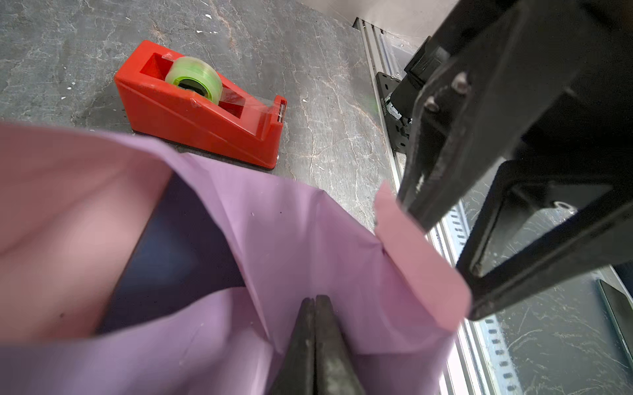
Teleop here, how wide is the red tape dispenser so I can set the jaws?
83 mm
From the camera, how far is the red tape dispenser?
218 mm
